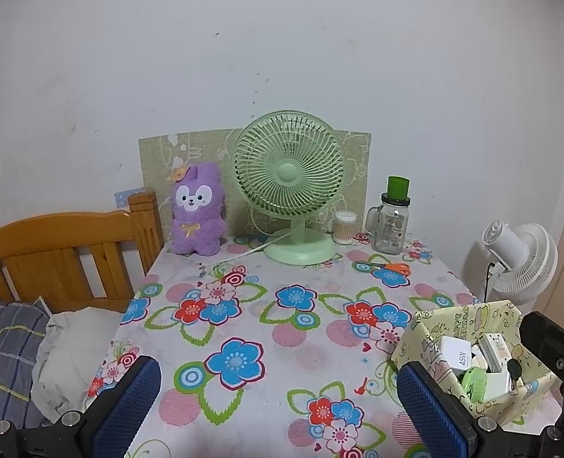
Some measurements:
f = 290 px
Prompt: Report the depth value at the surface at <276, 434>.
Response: It's about 25.9 cm away.

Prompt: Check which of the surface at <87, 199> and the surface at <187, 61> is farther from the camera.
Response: the surface at <87, 199>

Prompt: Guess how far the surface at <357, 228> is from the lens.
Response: Looks like 80.0 cm.

